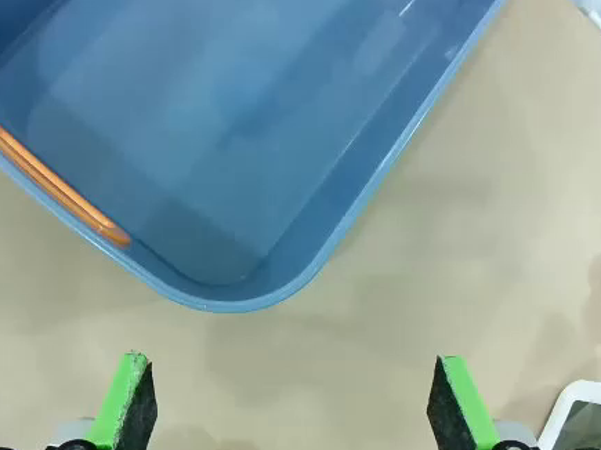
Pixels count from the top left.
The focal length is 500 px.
(1) Tell me how far into the scene point x=354, y=304 sits, measured from the camera.
a. 10.4 in b. 17.6 in
Solution: a
(2) Please report how much more distance separates the camera from point x=516, y=216 than from point x=96, y=167.
a. 4.7 in b. 2.2 in
Solution: b
(3) Report the depth value at point x=435, y=257.
a. 11.0 in b. 7.2 in
Solution: a
